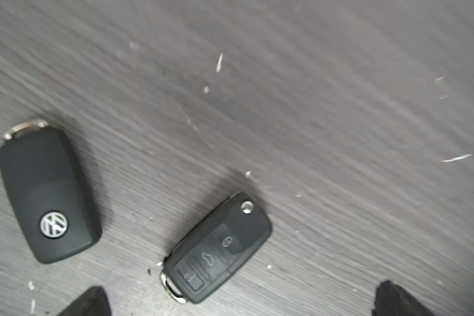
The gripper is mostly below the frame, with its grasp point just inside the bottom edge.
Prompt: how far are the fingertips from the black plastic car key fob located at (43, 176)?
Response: 11.4 centimeters.

